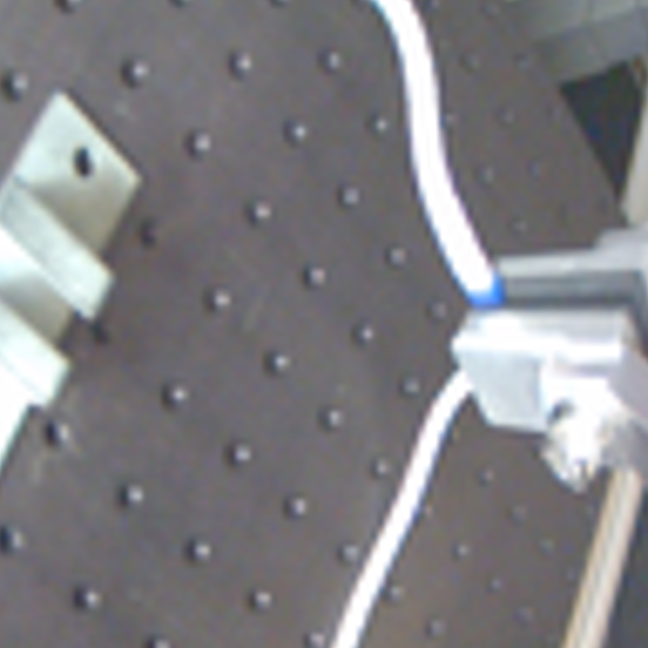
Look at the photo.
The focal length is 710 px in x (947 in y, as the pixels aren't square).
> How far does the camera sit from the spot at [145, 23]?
approximately 0.20 meters
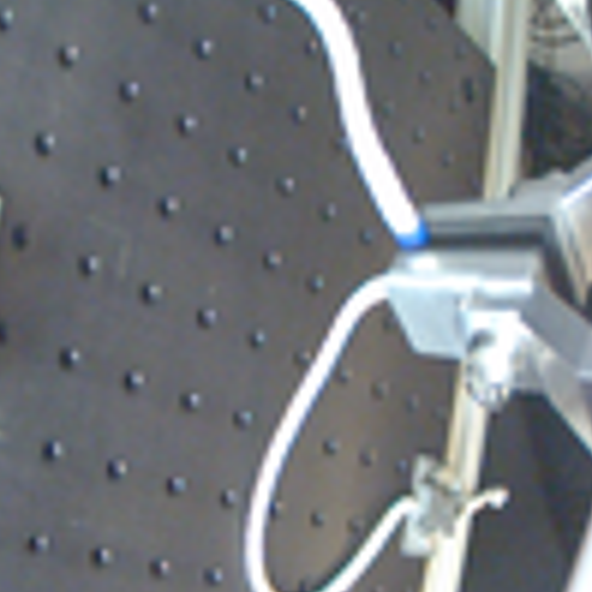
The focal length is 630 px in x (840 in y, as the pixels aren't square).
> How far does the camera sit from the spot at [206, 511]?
approximately 0.24 meters
